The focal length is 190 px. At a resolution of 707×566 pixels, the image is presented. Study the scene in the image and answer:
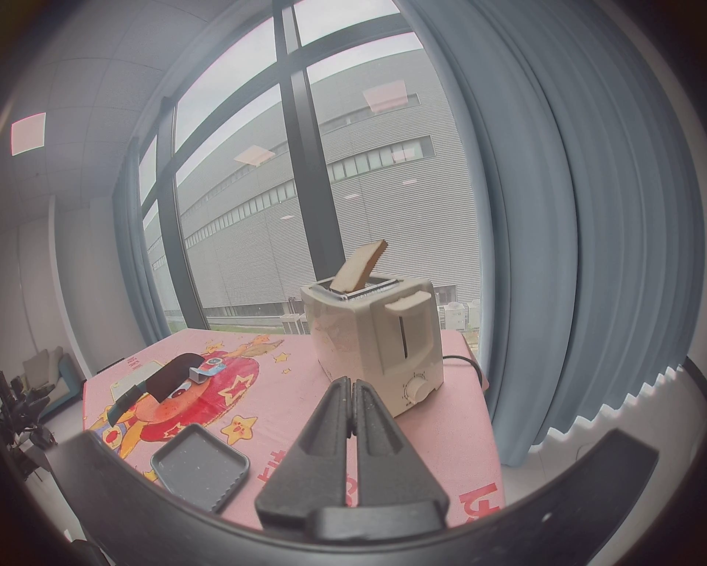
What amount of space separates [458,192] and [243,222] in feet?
3.523

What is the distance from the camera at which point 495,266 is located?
42.9 centimetres

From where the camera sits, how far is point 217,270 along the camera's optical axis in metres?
1.178

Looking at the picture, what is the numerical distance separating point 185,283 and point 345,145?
164.1 cm

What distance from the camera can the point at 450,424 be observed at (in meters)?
0.177

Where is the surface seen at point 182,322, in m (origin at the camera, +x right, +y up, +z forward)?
(-1.782, -0.411, 1.559)

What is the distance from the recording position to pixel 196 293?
1.388m

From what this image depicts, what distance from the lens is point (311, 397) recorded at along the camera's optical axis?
270 mm

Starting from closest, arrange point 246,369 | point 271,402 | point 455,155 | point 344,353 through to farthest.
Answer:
point 344,353 → point 271,402 → point 246,369 → point 455,155

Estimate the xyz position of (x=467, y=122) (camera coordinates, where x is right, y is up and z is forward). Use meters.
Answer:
(0.282, 0.394, 0.339)

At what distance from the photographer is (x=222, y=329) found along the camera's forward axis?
1.378 meters

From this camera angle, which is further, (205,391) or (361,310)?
(205,391)

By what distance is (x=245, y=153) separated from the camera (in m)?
0.851

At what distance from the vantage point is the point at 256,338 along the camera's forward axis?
0.527 metres

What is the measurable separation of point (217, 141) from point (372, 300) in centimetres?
146.4

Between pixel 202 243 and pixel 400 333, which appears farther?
pixel 202 243

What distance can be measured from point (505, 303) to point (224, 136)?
161.1cm

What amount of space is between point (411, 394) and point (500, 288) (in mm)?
431

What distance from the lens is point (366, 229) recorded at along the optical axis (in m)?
0.725

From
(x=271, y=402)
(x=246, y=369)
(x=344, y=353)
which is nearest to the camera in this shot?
(x=344, y=353)

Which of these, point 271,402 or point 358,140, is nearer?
point 271,402

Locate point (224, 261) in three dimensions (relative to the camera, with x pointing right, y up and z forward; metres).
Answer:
(-0.852, 0.144, 1.119)

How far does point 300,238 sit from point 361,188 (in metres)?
0.374
